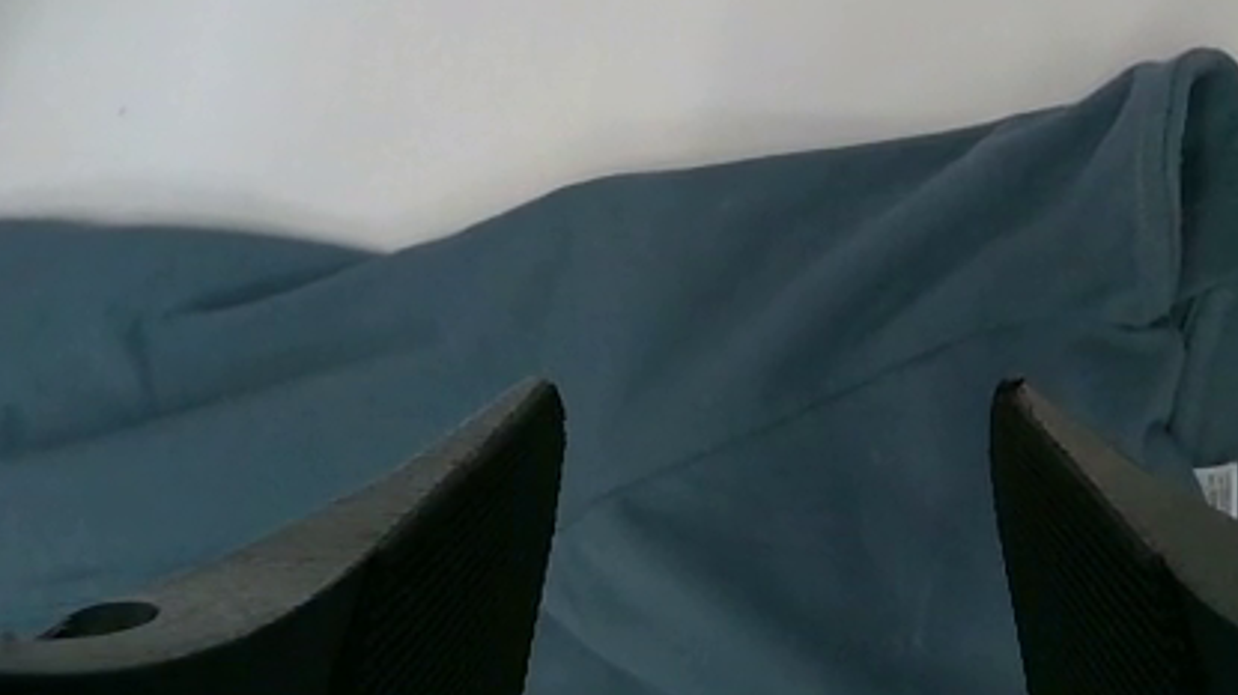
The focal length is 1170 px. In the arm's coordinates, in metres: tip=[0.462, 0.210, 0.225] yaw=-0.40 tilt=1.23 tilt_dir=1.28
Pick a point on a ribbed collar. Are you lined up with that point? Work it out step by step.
Ribbed collar: pixel (1224, 180)
Where the gripper would land if lowered straight down: (1000, 539)
Error right in the image ≈ 0.071 m
Error up in the image ≈ 0.096 m
Image right, in the arm's axes = (cos(yaw), sin(yaw)) = (cos(-0.40), sin(-0.40)) = (0.921, -0.389)
Image up, in the arm's axes = (-sin(yaw), cos(yaw)) = (0.389, 0.921)
Move = error right * image right + error up * image up = 0.071 * (0.921, -0.389) + 0.096 * (0.389, 0.921) = (0.103, 0.061) m
New position = tip + move = (0.462, 0.210) + (0.103, 0.061) = (0.565, 0.271) m
Distance to move = sqrt(0.103^2 + 0.061^2) = 0.120 m
Lined up (within 0.02 m)? 0.120 >= 0.02, so no
